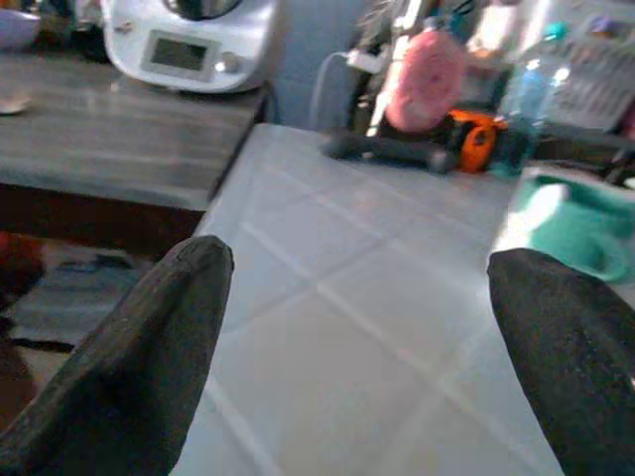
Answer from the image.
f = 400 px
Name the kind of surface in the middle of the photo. A pale tiled countertop
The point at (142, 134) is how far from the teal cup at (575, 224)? It's about 0.467 meters.
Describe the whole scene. Two dark gripper fingers frame a light tiled counter, with a teal cup on the right side. Along the back are a pink rounded object, an orange item, a clear bottle and a dark elongated object. At the upper left, a white device with a small display sits on a gray surface.
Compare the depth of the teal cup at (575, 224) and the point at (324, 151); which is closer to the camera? It looks like the teal cup at (575, 224) is nearer.
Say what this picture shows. A blurry view between two dark gripper fingers shows a tiled counter with a teal cup on the right and assorted items at the back.
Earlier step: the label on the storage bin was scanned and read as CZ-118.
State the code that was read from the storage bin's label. CZ-118
